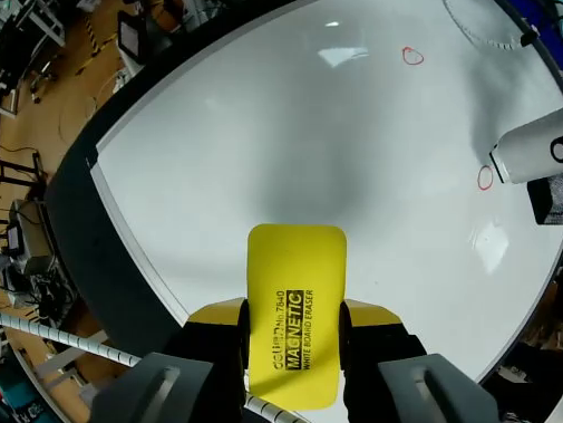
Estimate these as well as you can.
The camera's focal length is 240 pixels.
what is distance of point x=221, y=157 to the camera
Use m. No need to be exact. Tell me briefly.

From the viewpoint of this photo, point x=221, y=157 is 0.21 m away.

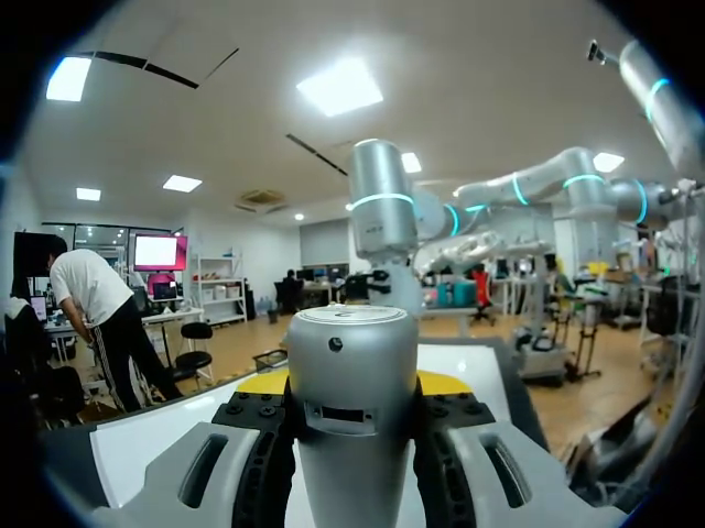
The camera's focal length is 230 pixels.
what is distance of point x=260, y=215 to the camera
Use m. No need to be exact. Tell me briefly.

From the viewpoint of this photo, point x=260, y=215 is 5.17 m away.

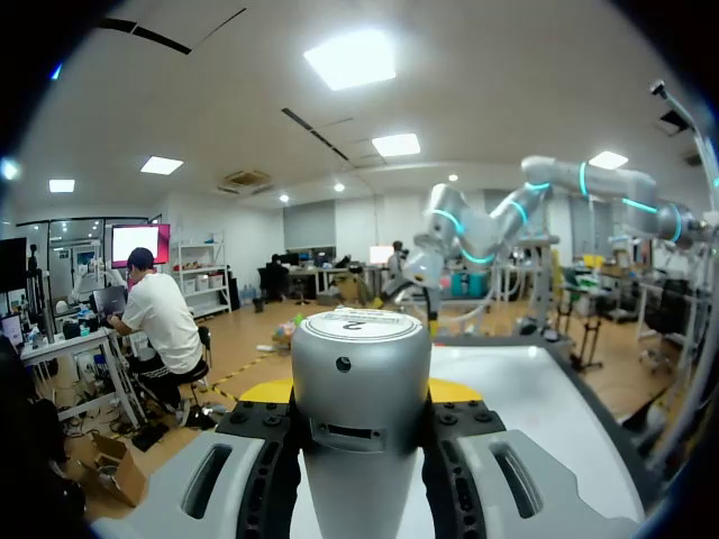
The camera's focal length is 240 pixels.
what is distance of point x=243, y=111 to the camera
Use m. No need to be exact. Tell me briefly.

From the viewpoint of this photo, point x=243, y=111 is 1.76 m away.

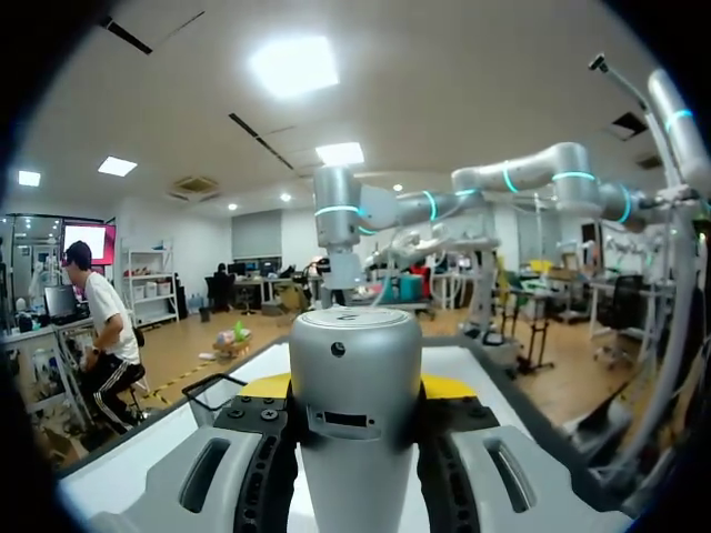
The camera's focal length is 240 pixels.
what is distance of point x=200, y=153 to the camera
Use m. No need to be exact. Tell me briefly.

From the viewpoint of this photo, point x=200, y=153 is 2.33 m away.

